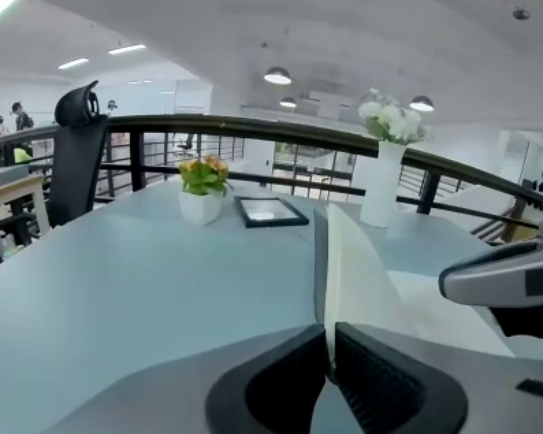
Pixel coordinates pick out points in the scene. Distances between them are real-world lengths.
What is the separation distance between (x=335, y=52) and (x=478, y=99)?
10.349 ft

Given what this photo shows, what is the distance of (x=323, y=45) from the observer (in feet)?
11.931

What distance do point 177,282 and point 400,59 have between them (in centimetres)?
529.2

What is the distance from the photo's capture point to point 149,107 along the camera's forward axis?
4427 mm

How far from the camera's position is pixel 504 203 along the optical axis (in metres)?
1.807

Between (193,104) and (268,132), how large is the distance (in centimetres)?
512.0

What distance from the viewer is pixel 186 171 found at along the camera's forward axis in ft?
1.337

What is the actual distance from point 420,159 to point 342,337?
3.044 feet

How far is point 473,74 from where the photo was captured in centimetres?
235.4

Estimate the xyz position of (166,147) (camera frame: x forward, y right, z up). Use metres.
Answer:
(3.433, -1.817, 1.162)

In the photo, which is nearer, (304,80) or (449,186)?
(449,186)

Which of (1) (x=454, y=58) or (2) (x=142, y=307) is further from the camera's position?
(1) (x=454, y=58)

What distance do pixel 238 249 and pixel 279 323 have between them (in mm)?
175

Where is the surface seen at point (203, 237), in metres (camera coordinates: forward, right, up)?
(0.399, -0.130, -0.038)

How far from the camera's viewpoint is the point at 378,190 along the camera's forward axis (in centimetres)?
51.2

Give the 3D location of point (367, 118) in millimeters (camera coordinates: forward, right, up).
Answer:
(464, 234, 259)

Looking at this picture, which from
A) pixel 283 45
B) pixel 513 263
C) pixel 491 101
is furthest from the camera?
pixel 283 45

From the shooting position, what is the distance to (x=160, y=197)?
1.945 ft

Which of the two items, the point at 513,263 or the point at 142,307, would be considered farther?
the point at 142,307

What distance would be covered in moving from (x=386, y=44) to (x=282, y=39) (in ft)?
6.970

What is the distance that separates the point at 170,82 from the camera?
4574 millimetres

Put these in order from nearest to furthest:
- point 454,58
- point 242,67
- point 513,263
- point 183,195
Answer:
point 513,263, point 183,195, point 454,58, point 242,67

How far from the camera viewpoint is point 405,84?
378.0 cm
